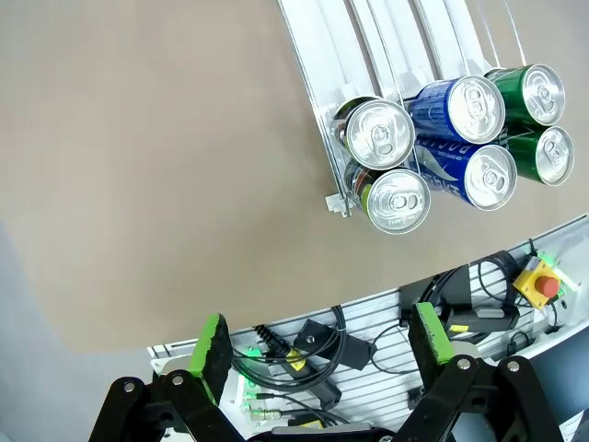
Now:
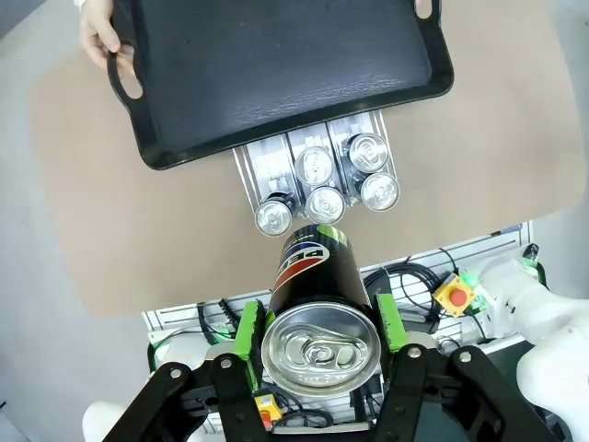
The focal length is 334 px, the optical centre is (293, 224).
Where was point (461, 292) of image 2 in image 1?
[552, 279]
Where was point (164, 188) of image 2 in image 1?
[168, 159]
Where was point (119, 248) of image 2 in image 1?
[101, 258]
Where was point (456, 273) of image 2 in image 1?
[535, 255]
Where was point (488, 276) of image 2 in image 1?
[566, 258]
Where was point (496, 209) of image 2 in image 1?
out of view
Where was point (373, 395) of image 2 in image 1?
hidden
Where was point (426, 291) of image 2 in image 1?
[502, 279]
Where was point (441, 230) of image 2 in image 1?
[552, 207]
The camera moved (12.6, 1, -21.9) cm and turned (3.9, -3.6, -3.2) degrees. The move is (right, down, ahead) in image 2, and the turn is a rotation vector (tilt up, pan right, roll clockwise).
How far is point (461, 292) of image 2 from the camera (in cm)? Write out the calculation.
In image 1: (552, 279)
Lens distortion: too large to triangulate
Depth by eye ~ 64.3 cm
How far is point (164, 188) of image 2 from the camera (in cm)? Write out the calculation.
In image 1: (168, 159)
Lens distortion: too large to triangulate
Depth by eye ~ 59.6 cm
